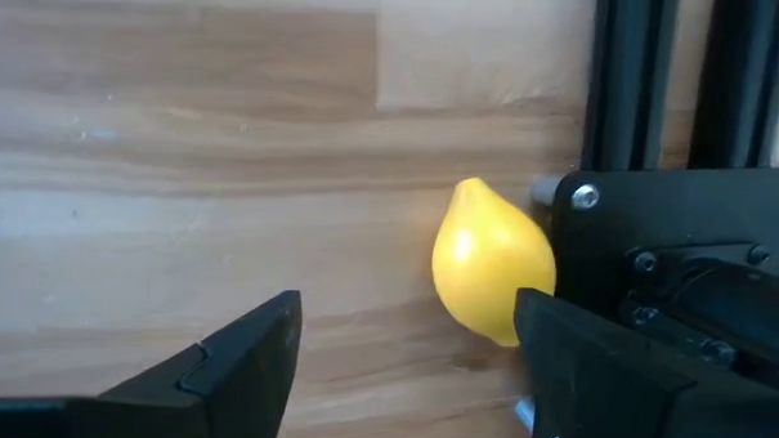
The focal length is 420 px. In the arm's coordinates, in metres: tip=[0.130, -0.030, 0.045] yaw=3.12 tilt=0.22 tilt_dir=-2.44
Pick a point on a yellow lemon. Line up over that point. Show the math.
Yellow lemon: pixel (491, 273)
Spot straight below the gripper: (376, 245)
Error right in the image ~ 0.035 m
Error up in the image ~ -0.003 m
Image right, in the arm's axes = (cos(yaw), sin(yaw)) = (cos(3.12), sin(3.12)) = (-1.000, 0.022)
Image up, in the arm's axes = (-sin(yaw), cos(yaw)) = (-0.022, -1.000)
Move = error right * image right + error up * image up = 0.035 * (-1.000, 0.022) + (-0.003) * (-0.022, -1.000) = (-0.035, 0.004) m
Target = tip + move = (0.130, -0.030) + (-0.035, 0.004) = (0.095, -0.026) m
Distance to move = sqrt((-0.035)**2 + 0.004**2) = 0.035 m
Lined up before moving (within 0.02 m)? 0.035 >= 0.02, so no
